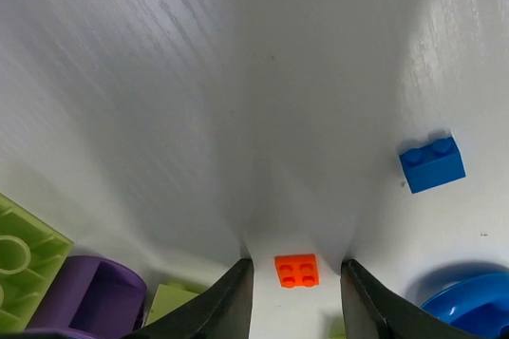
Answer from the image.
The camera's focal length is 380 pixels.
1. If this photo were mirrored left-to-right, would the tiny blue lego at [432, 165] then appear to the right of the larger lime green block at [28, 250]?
no
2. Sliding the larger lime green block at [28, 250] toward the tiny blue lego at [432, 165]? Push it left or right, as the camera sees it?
right
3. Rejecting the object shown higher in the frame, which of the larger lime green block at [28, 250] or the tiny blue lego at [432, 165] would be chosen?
the larger lime green block
